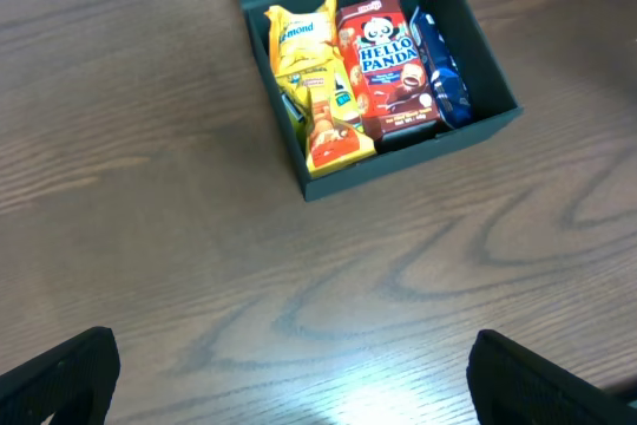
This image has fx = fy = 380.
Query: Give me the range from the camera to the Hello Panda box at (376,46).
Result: approximately 0.379 m
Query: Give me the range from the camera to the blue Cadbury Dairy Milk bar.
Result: approximately 0.379 m
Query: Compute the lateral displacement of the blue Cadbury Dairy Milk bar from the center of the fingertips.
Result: 0.159 m to the right
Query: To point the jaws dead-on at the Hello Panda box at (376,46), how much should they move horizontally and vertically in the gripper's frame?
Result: 0.086 m to the right, 0.054 m up
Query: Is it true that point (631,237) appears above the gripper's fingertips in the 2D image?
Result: yes
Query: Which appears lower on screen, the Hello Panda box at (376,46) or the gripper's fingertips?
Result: the gripper's fingertips
